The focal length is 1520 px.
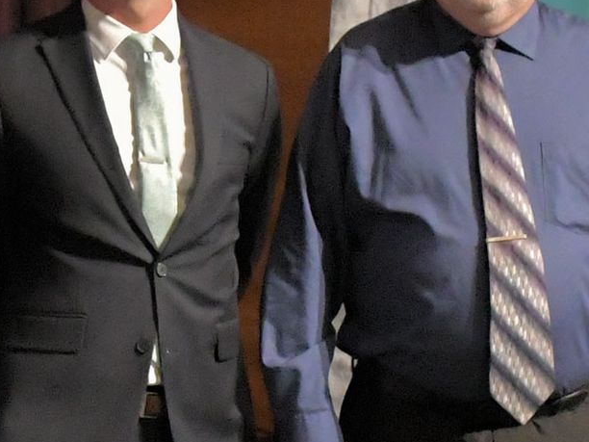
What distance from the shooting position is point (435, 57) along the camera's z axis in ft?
7.49

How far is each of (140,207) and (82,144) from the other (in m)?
0.12

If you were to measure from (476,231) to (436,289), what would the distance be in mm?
102

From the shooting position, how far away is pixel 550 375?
218 centimetres

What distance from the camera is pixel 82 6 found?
2272 millimetres

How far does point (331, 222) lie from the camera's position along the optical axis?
7.54 ft

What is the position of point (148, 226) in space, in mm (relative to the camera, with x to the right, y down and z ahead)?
(-209, 8, 2176)

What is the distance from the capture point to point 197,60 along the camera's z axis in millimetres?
2281

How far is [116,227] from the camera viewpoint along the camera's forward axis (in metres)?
2.16

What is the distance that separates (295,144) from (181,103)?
187 mm

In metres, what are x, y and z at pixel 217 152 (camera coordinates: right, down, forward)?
(-0.11, -0.10, 2.23)

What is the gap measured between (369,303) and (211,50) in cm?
45

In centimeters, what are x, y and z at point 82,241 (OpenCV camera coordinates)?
(-30, 3, 216)

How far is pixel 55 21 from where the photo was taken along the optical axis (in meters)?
2.26

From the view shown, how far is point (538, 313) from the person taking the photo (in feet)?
7.12

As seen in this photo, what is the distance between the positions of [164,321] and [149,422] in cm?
15

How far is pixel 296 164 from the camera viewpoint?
230cm

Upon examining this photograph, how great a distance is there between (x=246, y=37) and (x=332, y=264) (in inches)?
53.6
